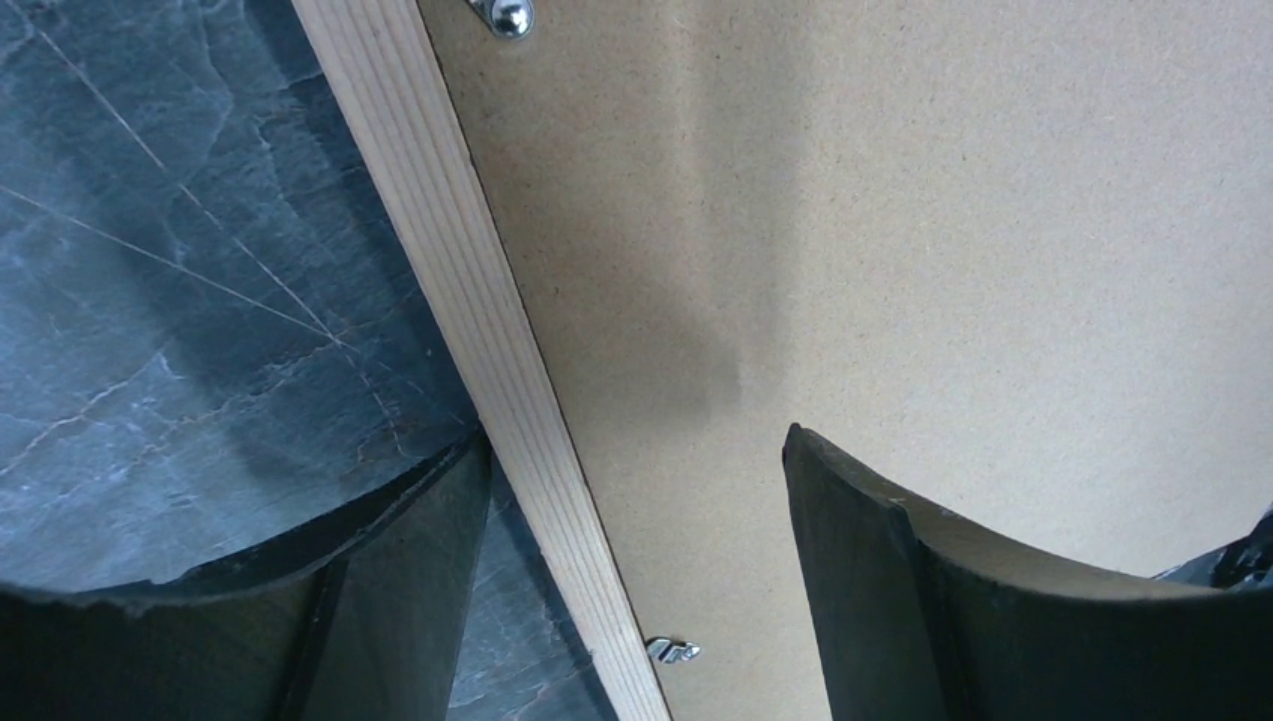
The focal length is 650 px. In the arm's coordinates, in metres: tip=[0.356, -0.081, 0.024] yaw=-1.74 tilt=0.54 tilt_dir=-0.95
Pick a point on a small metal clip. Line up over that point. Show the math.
Small metal clip: pixel (670, 652)
Going straight down, the gripper lands at: (625, 425)
Error right in the image: about 0.015 m
Error up in the image: about -0.096 m
Image right, in the arm's axes = (cos(yaw), sin(yaw)) = (cos(-1.74), sin(-1.74)) = (-0.168, -0.986)
Image up, in the arm's axes = (-sin(yaw), cos(yaw)) = (0.986, -0.168)
Move = error right * image right + error up * image up = 0.015 * (-0.168, -0.986) + (-0.096) * (0.986, -0.168) = (-0.097, 0.001) m
Goal = tip + move = (0.356, -0.081) + (-0.097, 0.001) = (0.259, -0.080) m
Distance to move = sqrt((-0.097)^2 + 0.001^2) = 0.097 m
Lined up to begin with (within 0.02 m)? 0.097 >= 0.02, so no
